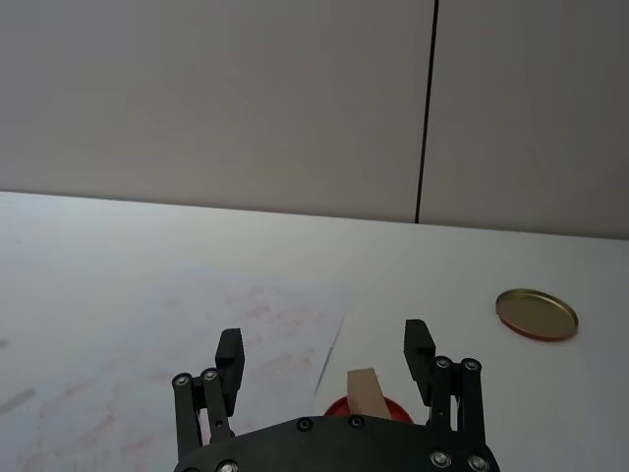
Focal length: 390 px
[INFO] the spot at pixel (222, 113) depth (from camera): 49.9 cm
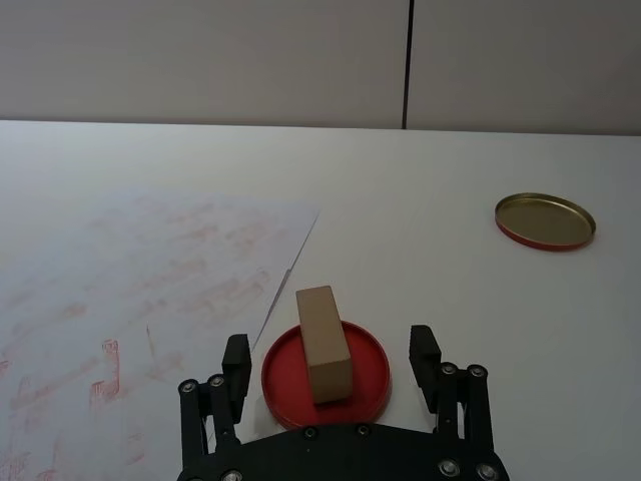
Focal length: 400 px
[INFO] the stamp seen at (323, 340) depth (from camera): 17.8 cm
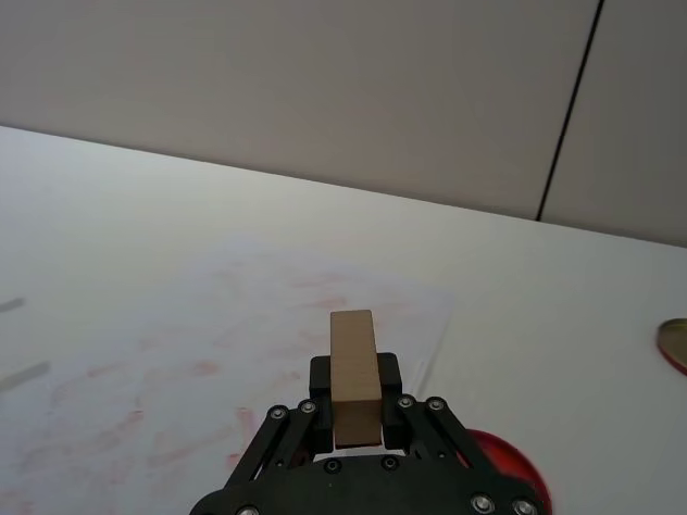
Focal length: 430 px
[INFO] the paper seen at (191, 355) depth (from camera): 27.6 cm
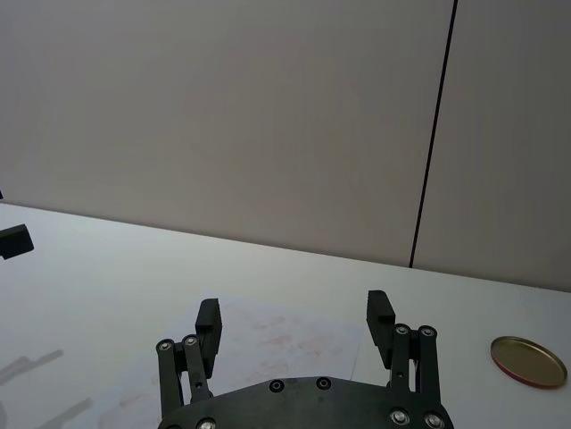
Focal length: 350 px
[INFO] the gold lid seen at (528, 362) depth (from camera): 35.4 cm
